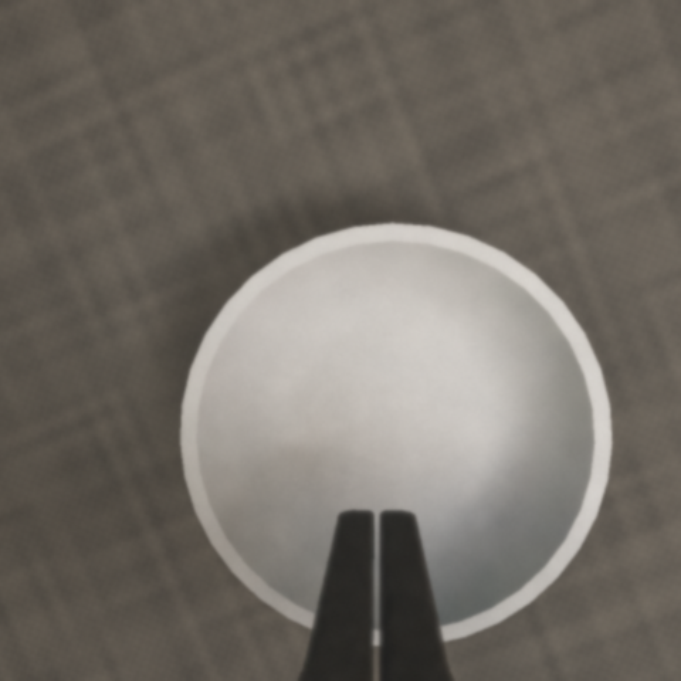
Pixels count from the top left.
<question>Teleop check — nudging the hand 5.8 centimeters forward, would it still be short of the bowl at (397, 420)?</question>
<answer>No</answer>
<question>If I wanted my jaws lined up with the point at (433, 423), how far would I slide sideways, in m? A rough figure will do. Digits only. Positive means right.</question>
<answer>0.01</answer>
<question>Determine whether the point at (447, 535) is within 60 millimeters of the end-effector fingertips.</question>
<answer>Yes</answer>
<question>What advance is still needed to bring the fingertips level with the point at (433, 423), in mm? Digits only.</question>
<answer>25</answer>
